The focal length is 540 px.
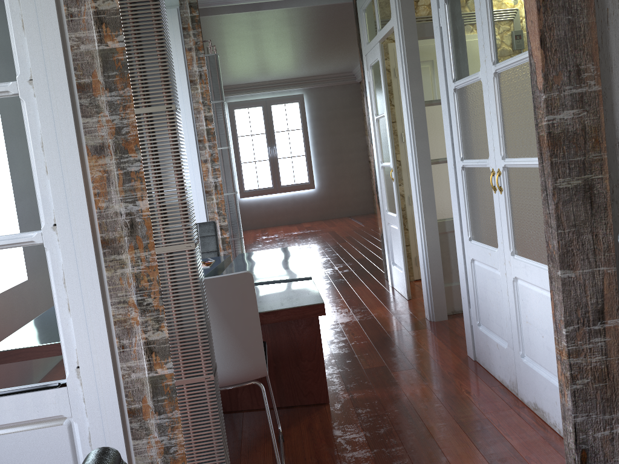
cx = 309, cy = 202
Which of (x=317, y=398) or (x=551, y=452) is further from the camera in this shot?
(x=317, y=398)

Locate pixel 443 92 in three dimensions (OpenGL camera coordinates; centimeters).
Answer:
(77, 63, -306)

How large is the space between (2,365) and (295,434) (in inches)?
56.6

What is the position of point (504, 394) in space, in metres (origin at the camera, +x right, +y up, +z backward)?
(0.98, -0.97, -2.70)

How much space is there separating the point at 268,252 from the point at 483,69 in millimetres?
2046

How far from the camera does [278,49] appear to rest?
808 centimetres

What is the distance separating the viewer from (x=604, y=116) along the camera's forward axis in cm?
161

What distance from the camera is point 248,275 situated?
1947mm

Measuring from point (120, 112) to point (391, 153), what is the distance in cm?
320

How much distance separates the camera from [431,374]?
9.95 feet

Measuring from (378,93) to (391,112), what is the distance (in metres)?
0.43

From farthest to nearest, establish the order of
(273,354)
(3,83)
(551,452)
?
(273,354) → (551,452) → (3,83)

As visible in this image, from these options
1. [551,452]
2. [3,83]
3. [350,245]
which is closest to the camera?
[3,83]

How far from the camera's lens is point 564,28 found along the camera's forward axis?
5.05 ft

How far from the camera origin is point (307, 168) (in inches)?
441

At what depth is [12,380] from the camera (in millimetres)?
1581

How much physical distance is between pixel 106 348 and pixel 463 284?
7.16 ft

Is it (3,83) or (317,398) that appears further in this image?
(317,398)

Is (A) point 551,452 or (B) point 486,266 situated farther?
(B) point 486,266

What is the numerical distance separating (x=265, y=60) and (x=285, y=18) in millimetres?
2455

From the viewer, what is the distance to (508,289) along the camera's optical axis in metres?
2.58

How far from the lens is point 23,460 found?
160 centimetres

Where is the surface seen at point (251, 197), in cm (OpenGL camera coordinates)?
(-121, 9, -1123)
